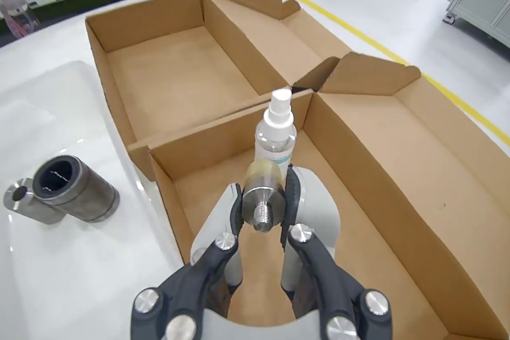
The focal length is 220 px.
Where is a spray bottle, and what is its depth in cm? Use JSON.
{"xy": [274, 132], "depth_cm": 18.6}
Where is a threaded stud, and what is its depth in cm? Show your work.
Location: (260, 199)
Edges: (242, 196), (283, 196)
Span in pixels = 283 − 242 = 41 px
Actual span ≈ 2.2 cm
Depth = focal length × actual span / span in pixels = 220 × 2.2 / 41 = 11.8 cm
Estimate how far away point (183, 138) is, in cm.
23.3
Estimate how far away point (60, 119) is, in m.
0.263
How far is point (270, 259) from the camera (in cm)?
24.2
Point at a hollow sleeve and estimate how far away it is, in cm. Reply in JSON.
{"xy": [75, 189], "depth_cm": 19.8}
